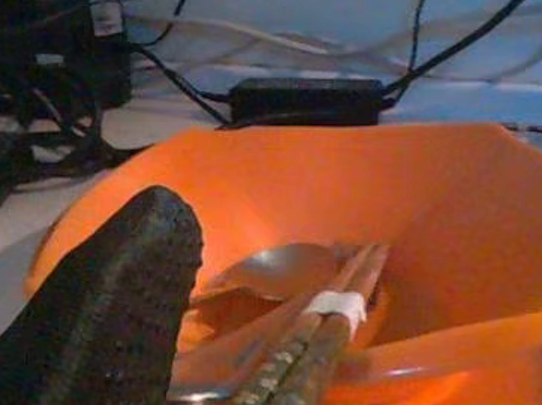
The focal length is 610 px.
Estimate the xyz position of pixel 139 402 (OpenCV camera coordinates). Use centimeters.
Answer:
(-1.6, 2.5, 7.7)

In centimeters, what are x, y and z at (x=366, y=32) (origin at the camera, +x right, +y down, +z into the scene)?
(8.1, -14.6, 50.4)

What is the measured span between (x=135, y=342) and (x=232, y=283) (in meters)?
0.177

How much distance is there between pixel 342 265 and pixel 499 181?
0.076m

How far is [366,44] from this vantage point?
50.5cm

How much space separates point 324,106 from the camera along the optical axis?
17.98 inches

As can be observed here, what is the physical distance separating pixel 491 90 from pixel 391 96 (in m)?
0.081

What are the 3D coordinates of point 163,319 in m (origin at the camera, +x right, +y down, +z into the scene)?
(-0.015, 0.016, 0.087)

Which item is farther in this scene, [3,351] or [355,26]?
[355,26]

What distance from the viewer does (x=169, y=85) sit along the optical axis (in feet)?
1.794

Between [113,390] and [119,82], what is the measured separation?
1.583 feet

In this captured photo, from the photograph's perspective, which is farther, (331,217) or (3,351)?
(331,217)

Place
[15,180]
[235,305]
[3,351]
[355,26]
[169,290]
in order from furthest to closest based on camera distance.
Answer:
[355,26]
[15,180]
[235,305]
[169,290]
[3,351]

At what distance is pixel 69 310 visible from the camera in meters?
0.070

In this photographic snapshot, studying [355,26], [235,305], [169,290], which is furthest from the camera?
[355,26]

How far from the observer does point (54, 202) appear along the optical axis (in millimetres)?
345

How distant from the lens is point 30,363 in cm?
6.4

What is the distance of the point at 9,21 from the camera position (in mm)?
498

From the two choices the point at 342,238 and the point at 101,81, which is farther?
the point at 101,81

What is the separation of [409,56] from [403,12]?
36 millimetres

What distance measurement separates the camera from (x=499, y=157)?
25.5cm

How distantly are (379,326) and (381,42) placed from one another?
1.090 feet

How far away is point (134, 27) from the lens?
1.917 ft
